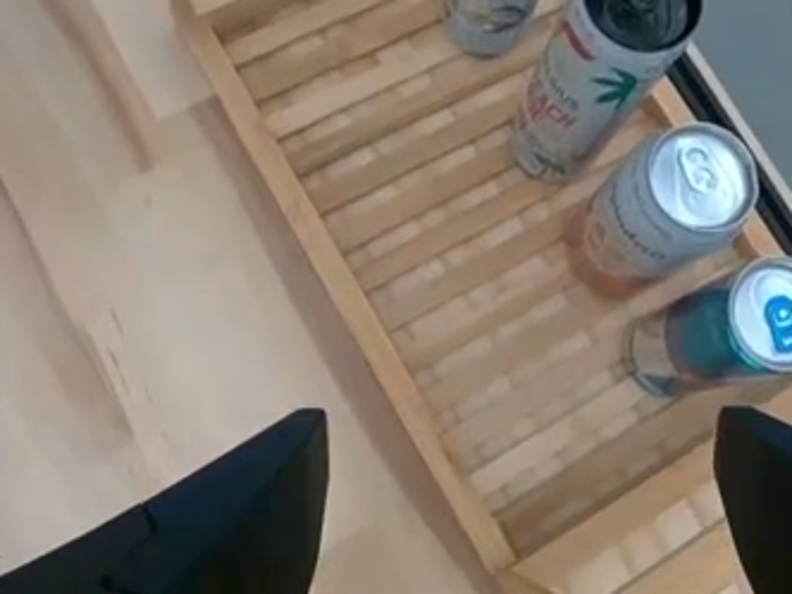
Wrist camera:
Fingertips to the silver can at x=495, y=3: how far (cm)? 38.0
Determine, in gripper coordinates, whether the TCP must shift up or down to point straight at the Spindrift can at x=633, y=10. up
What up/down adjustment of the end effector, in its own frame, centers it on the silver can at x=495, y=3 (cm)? up by 6.0
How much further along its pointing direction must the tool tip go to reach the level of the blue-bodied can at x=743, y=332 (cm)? 21.8
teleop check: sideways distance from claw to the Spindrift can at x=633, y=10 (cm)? right by 6.6
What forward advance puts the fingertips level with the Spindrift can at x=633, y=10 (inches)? 10.6
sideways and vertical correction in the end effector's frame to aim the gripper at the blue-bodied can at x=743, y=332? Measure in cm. right by 11.3, then down by 7.5
